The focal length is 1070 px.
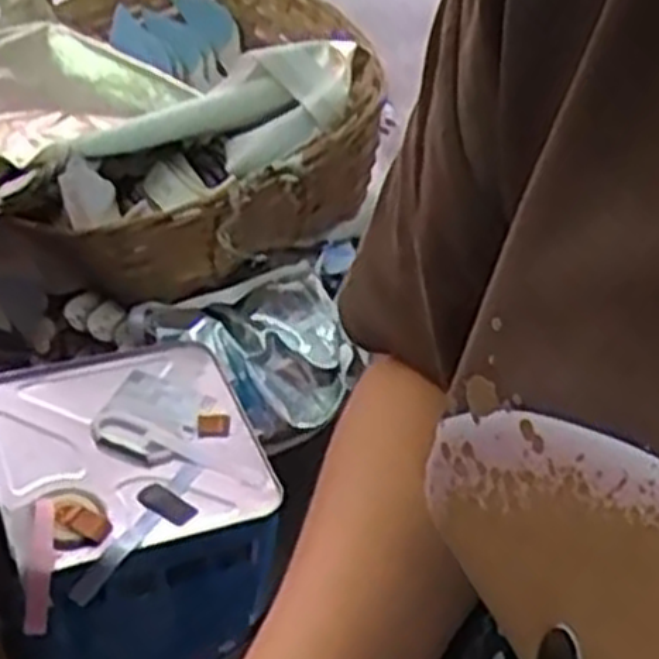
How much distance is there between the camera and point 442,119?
33.0 cm

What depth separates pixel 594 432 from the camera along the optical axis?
255mm

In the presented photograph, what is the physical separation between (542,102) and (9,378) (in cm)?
91.2

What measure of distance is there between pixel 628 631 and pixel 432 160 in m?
0.161

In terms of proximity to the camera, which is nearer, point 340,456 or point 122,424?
point 340,456

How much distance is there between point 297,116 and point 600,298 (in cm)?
102.5

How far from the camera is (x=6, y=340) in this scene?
136.9 centimetres

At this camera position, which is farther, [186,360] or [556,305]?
[186,360]

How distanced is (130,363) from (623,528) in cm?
95.2

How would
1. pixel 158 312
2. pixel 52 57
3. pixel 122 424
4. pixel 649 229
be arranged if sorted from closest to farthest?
pixel 649 229
pixel 122 424
pixel 158 312
pixel 52 57

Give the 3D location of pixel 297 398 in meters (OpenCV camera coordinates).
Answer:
(-0.038, 0.080, 1.242)

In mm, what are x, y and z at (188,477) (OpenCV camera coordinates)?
(-136, 143, 1031)

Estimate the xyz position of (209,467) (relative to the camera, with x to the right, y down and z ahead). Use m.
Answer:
(-0.117, 0.135, 1.042)

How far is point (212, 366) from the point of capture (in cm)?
113.9

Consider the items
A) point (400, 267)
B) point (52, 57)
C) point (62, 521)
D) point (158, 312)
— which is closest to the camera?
point (400, 267)

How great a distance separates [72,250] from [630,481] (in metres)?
1.016

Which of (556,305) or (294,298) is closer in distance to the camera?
(556,305)

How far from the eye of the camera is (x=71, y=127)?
1.280m

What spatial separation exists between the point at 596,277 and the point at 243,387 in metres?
1.005

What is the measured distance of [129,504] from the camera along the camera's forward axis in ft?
3.295

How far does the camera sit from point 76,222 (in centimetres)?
117.0

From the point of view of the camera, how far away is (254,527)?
102.7cm

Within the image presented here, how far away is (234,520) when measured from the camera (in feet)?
3.301
